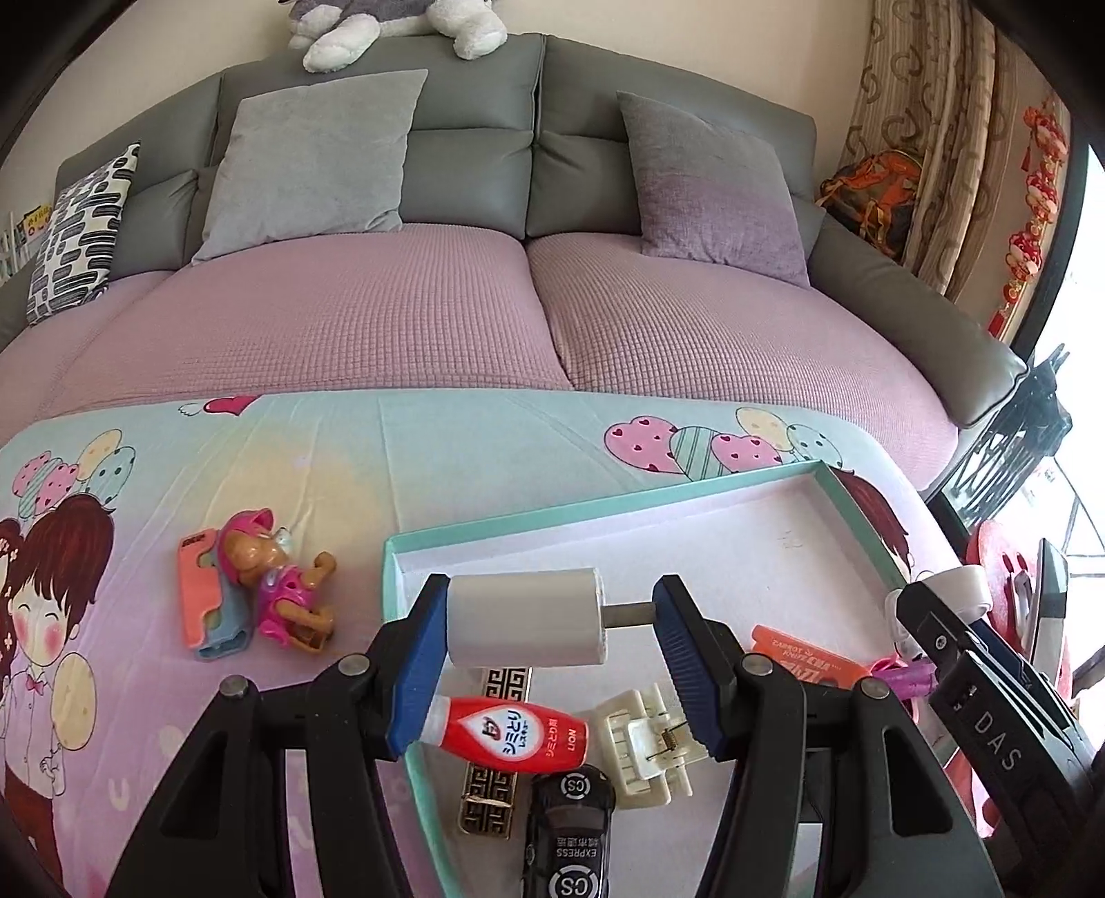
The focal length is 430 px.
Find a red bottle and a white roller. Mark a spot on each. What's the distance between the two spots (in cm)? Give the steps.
Red bottle: at (516, 737), depth ≈ 12.6 cm
White roller: at (535, 619), depth ≈ 11.7 cm
Gap across the image ≈ 4.9 cm
Depth gap = 12.6 − 11.7 = 0.9 cm
Distance = √(gap across the image² + depth gap²) = √(4.9² + 0.9²) = 5.0 cm
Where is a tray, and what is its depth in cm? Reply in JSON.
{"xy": [777, 547], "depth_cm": 24.1}
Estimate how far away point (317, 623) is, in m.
0.155
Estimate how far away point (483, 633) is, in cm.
11.4
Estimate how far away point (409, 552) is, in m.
0.190
